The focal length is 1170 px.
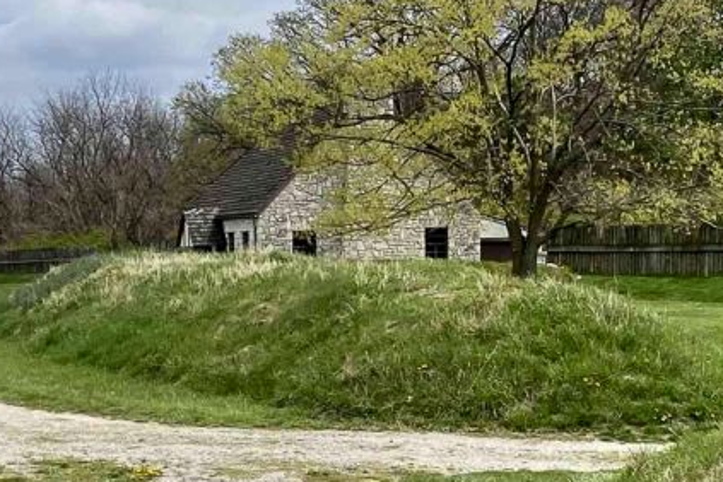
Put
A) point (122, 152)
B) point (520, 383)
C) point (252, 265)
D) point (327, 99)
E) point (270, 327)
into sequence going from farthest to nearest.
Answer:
1. point (122, 152)
2. point (327, 99)
3. point (252, 265)
4. point (270, 327)
5. point (520, 383)

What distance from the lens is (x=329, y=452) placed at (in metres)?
13.3

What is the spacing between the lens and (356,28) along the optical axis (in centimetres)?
2799

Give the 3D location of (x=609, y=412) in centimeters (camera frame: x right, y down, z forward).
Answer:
(314, 217, 1561)

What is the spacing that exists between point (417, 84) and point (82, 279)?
931 centimetres

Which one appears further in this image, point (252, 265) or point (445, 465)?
point (252, 265)

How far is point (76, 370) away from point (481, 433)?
8.99m

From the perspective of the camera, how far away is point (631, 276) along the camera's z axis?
4398 centimetres

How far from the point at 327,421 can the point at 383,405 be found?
2.71 ft

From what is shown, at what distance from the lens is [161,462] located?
12246 mm

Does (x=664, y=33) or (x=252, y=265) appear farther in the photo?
(x=664, y=33)

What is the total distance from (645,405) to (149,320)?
9.94 metres

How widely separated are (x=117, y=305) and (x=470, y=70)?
1038 centimetres

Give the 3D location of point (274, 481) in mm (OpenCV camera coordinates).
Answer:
(-845, 2279, 11385)

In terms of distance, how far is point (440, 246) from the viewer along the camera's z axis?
45.8 m

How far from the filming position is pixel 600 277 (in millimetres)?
43853

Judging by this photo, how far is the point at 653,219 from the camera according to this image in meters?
28.1

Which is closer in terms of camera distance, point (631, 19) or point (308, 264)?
point (308, 264)

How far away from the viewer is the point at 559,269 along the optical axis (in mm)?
29693

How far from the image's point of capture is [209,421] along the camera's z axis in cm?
1556

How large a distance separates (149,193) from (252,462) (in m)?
50.0

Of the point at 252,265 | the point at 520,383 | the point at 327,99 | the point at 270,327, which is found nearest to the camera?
the point at 520,383

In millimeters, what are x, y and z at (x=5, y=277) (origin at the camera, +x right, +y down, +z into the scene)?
(-16820, 1767, 54620)
